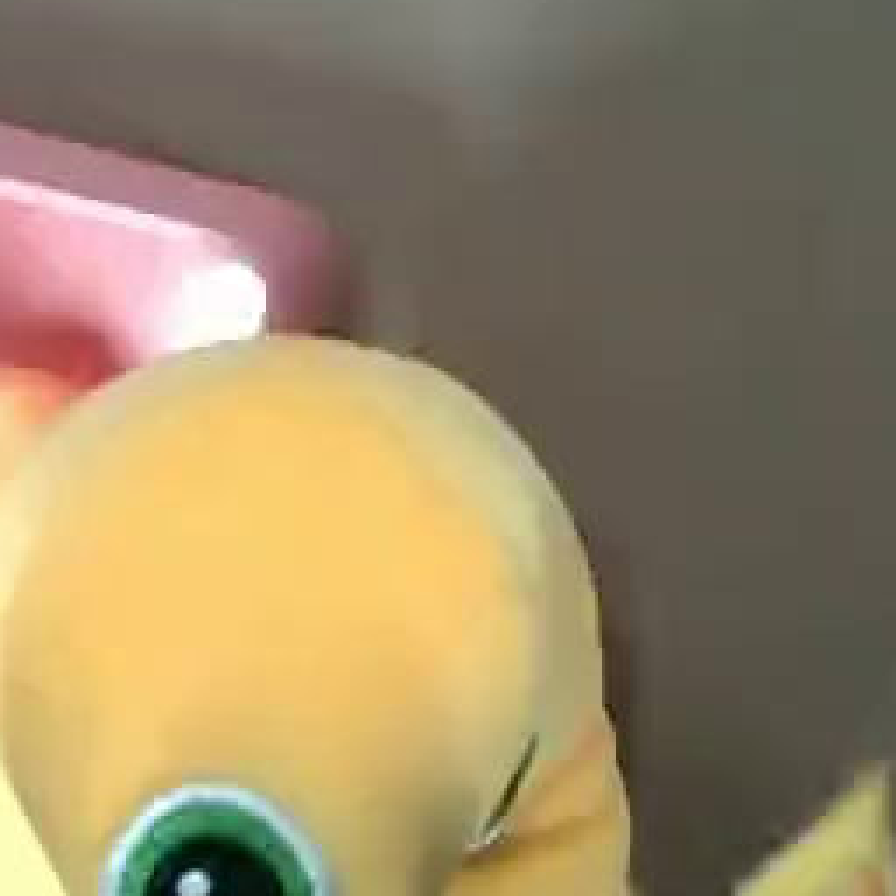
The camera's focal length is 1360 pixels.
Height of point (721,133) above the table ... 0.0 centimeters
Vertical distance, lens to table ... 34.4 centimeters
